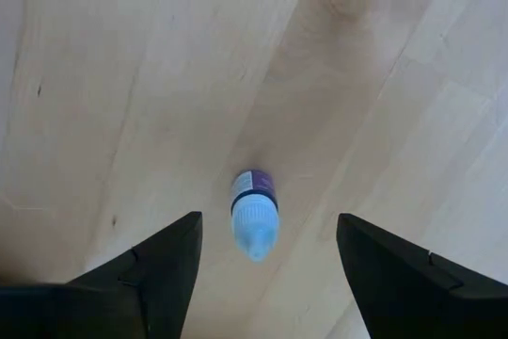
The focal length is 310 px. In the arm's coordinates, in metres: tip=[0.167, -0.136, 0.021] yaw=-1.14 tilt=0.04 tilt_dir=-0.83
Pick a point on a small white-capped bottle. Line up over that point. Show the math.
Small white-capped bottle: at (255, 217)
Spot straight below the gripper: (268, 225)
Offset right in the picture ≈ -0.005 m
Offset up in the picture ≈ 0.003 m
Picture right, in the arm's axes = (cos(yaw), sin(yaw)) = (cos(-1.14), sin(-1.14)) = (0.418, -0.909)
Picture up, in the arm's axes = (-sin(yaw), cos(yaw)) = (0.909, 0.418)
Move = offset right × picture right + offset up × picture up = -0.005 × (0.418, -0.909) + 0.003 × (0.909, 0.418) = (0.001, 0.006) m
New position = tip + move = (0.167, -0.136) + (0.001, 0.006) = (0.168, -0.130) m
Distance to move = √(0.001² + 0.006²) = 0.006 m
Lined up already (within 0.02 m)? 0.006 < 0.02, so yes
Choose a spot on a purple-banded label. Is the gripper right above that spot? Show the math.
Purple-banded label: at (253, 179)
Spot straight below the gripper: (268, 225)
Offset right in the picture ≈ -0.004 m
Offset up in the picture ≈ 0.010 m
Picture right, in the arm's axes = (cos(yaw), sin(yaw)) = (cos(-1.14), sin(-1.14)) = (0.418, -0.909)
Picture up, in the arm's axes = (-sin(yaw), cos(yaw)) = (0.909, 0.418)
Move = offset right × picture right + offset up × picture up = -0.004 × (0.418, -0.909) + 0.010 × (0.909, 0.418) = (0.007, 0.008) m
New position = tip + move = (0.167, -0.136) + (0.007, 0.008) = (0.174, -0.128) m
Distance to move = √(0.007² + 0.008²) = 0.011 m
Lined up (within 0.02 m)? 0.011 < 0.02, so yes
